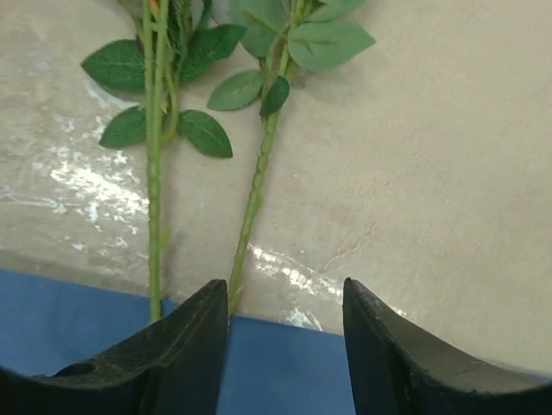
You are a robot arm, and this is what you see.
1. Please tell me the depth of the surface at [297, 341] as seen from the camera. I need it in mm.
221 millimeters
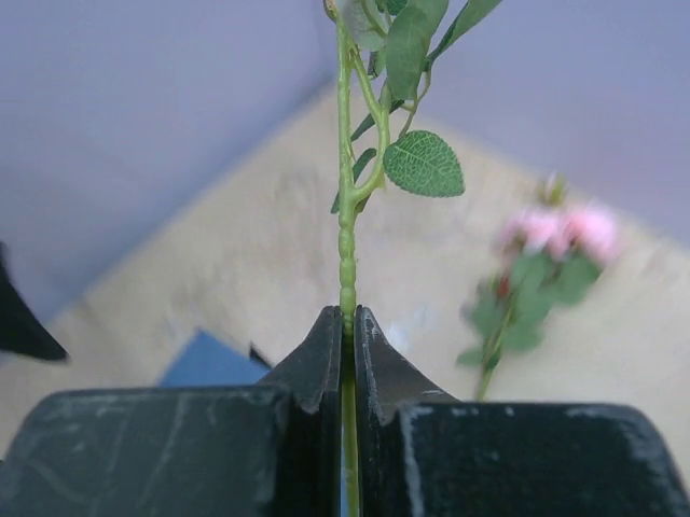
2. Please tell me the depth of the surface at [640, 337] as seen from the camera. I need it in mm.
448 millimeters
